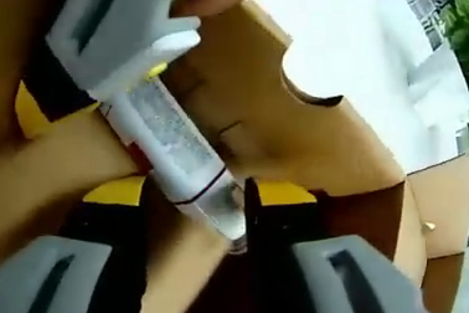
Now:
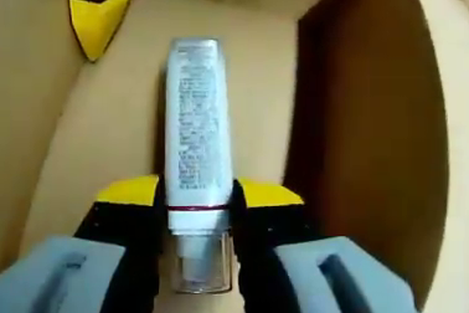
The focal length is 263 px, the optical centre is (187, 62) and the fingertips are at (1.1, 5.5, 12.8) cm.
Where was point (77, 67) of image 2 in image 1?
[5, 136]
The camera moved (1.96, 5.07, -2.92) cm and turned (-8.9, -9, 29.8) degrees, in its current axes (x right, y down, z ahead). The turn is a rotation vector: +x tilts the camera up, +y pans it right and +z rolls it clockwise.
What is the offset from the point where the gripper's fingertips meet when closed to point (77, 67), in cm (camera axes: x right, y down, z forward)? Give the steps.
Same point in image 1: (5, 136)
Lens distortion: too large to triangulate
Depth by eye ≈ 14.7 cm
Right of the camera ≈ -6.6 cm
Down from the camera ≈ 0.3 cm
From the fingertips = (right, down, depth) − fingertips = (-6.6, 0.3, 14.7) − (1.1, 5.5, 12.8) = (-7.7, -5.2, 1.9) cm
Between the fingers? no
